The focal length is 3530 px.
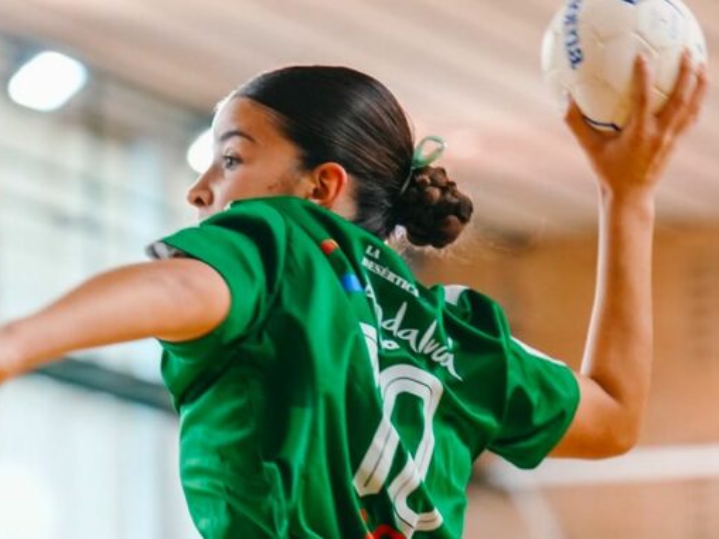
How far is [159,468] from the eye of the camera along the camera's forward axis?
48.0ft

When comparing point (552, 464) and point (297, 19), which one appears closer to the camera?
point (297, 19)

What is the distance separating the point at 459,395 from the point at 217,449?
49cm

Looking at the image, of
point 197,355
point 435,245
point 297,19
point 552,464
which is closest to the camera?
point 197,355

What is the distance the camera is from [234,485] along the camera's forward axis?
139 inches

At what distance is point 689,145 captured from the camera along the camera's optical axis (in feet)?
51.1

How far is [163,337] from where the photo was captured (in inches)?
126

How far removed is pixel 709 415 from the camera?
1739 cm

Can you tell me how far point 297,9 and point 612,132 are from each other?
8529 mm

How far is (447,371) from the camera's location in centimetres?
395

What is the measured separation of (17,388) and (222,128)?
31.9ft

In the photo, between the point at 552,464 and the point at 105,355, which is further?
the point at 552,464

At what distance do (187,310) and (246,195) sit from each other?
0.70 metres

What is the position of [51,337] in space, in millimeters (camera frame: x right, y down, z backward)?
(-252, 56, -2887)

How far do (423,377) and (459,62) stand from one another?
10060 mm

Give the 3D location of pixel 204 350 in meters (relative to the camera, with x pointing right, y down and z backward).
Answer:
(-0.15, 0.08, -3.37)

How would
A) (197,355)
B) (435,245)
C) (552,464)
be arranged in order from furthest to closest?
(552,464)
(435,245)
(197,355)

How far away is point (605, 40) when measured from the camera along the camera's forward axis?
4.51 meters

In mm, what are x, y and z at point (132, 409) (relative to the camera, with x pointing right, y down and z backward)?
(-937, 578, -14559)

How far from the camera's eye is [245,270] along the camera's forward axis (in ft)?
11.0

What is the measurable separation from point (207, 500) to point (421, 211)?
2.29 ft

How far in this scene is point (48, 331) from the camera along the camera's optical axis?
9.47 ft

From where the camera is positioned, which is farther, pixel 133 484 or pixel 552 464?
pixel 552 464
